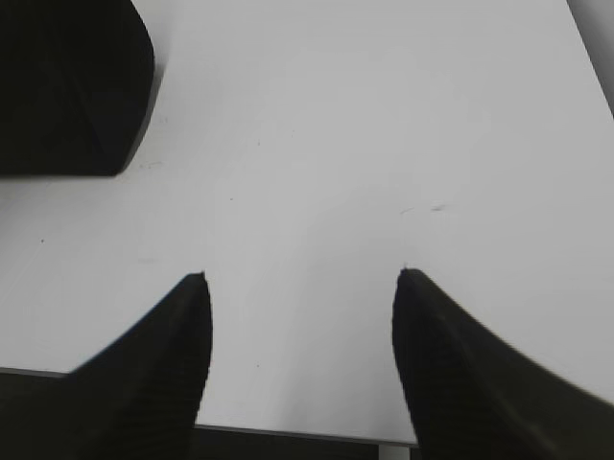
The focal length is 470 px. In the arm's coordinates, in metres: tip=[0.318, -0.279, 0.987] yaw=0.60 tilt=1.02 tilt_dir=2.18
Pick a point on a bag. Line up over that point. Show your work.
Bag: pixel (67, 86)
Where the gripper would land: (305, 441)
Gap right in the picture ≈ -0.166 m
Gap up in the picture ≈ 0.223 m
Picture right, in the arm's axes = (cos(yaw), sin(yaw)) = (cos(0.60), sin(0.60)) = (0.825, 0.565)
Picture up, in the arm's axes = (-sin(yaw), cos(yaw)) = (-0.565, 0.825)
Move = gap right × picture right + gap up × picture up = -0.166 × (0.825, 0.565) + 0.223 × (-0.565, 0.825) = (-0.263, 0.090) m
Target = tip + move = (0.318, -0.279) + (-0.263, 0.090) = (0.055, -0.189) m
Length of the move = √((-0.263)² + 0.090²) = 0.278 m
Lined up before the move (within 0.02 m)? 0.278 ≥ 0.02, so no
